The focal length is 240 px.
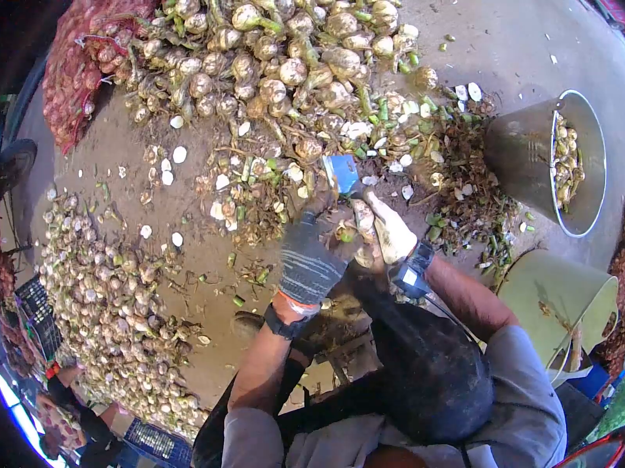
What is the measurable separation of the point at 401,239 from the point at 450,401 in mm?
261

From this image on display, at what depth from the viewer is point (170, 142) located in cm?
52.8

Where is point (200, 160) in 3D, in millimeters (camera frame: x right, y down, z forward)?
(-285, -185, 542)

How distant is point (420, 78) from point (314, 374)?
95.2 cm

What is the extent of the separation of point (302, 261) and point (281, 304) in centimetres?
7.3

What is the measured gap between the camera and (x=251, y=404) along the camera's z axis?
11.76 inches

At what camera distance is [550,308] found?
36.7 cm

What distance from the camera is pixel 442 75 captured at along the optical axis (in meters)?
0.463

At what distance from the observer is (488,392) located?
14.7 cm

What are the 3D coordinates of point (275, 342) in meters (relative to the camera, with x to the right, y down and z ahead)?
(-0.057, 0.159, 0.328)

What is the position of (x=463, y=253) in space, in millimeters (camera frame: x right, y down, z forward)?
(438, 57, 601)

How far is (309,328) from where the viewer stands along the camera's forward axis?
66.3cm

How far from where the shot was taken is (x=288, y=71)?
1.251 ft

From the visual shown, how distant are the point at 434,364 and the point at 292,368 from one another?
47.4 cm

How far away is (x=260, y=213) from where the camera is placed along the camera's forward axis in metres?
0.579

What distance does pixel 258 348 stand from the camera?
13.10 inches

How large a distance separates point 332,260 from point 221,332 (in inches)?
22.33

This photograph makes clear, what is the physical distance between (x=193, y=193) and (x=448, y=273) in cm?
60.4
